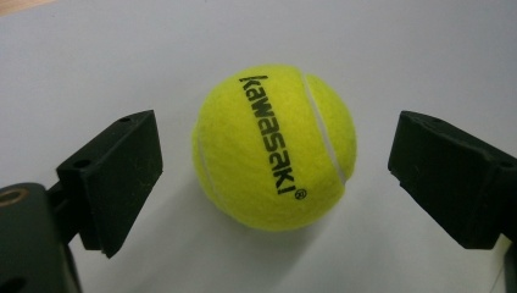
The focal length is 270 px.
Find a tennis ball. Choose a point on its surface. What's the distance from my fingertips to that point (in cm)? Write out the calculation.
Where the fingertips would meet: pixel (270, 135), depth ≈ 10.8 cm
Tennis ball: pixel (273, 134), depth ≈ 7.9 cm
Ahead = object depth − fingertip depth = 7.9 − 10.8 = -2.9 cm
Right of the fingertips ≈ 0.0 cm
Down from the fingertips ≈ 0.1 cm
Total distance = √(ahead² + right² + down²) = √((-2.9)² + 0.0² + 0.1²) = 2.9 cm
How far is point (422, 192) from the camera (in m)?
0.083
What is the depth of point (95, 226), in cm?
6.5
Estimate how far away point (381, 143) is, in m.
0.161
